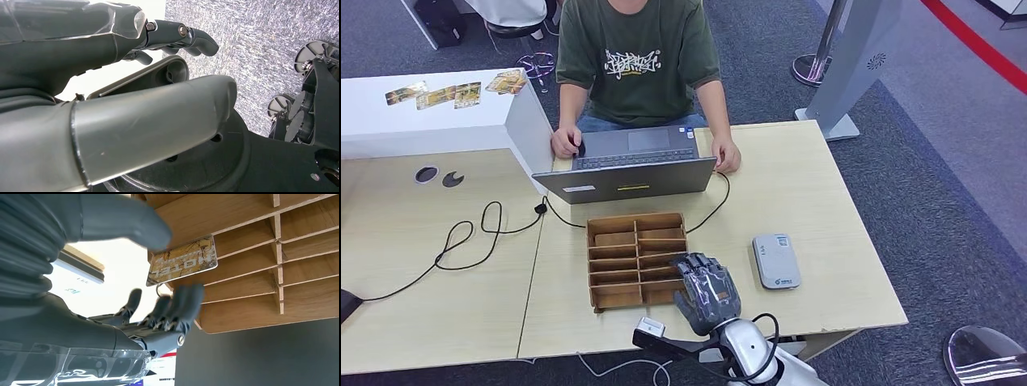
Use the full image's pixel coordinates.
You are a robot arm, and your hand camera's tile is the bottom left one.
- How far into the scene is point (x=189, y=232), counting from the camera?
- It's about 14.2 centimeters away.
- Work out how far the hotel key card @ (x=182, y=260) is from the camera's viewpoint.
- It's 13.0 centimeters away.
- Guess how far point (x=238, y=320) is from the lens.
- Roughly 23.0 centimeters from the viewpoint.
